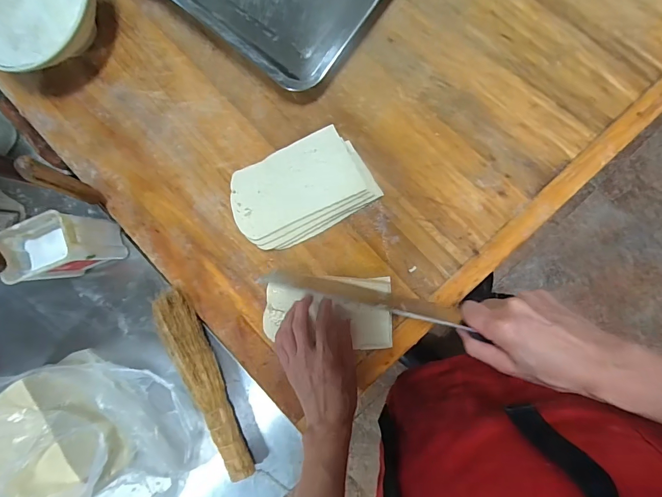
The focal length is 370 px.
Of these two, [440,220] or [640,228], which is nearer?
[440,220]

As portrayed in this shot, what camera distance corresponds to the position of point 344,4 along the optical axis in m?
0.483

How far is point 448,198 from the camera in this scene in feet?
1.502

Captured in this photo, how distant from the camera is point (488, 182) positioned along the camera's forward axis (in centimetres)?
45.2

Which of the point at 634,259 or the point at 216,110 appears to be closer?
the point at 216,110

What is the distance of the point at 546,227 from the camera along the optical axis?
1.258 meters

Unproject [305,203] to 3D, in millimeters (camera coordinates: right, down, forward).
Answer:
(-30, -53, 443)

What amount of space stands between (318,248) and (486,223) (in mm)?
208

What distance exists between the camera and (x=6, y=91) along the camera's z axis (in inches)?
22.38

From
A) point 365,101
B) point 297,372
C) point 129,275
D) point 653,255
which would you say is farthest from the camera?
point 653,255

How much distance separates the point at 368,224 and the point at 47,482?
0.531 meters

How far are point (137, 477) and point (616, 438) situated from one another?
23.15 inches

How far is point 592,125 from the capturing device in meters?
0.435

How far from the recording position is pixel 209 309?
0.506 m

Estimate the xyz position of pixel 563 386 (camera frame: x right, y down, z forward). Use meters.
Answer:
(0.177, 0.105, 0.285)

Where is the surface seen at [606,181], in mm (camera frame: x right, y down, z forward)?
(910, -220, 1240)

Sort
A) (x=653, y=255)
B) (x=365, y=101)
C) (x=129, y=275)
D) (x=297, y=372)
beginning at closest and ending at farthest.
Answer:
1. (x=297, y=372)
2. (x=365, y=101)
3. (x=129, y=275)
4. (x=653, y=255)

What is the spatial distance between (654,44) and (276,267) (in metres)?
0.515

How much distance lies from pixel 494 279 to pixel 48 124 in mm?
1209

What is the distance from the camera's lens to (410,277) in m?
0.462

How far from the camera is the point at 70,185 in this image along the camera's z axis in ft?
1.508

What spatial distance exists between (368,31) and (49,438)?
649 millimetres

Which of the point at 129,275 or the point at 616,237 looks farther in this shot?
the point at 616,237
